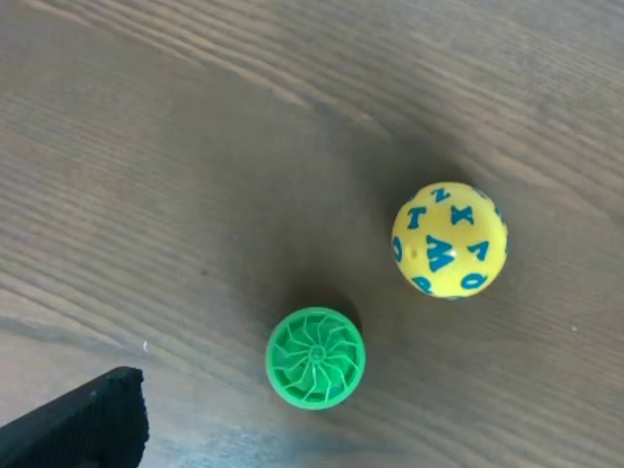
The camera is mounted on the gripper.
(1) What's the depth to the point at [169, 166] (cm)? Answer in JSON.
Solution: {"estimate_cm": 32.6}
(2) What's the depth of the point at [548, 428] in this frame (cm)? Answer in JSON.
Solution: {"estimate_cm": 28.3}
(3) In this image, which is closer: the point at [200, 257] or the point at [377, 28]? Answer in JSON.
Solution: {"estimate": "point at [200, 257]"}
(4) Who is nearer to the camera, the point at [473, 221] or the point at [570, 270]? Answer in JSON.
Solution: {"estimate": "point at [473, 221]"}
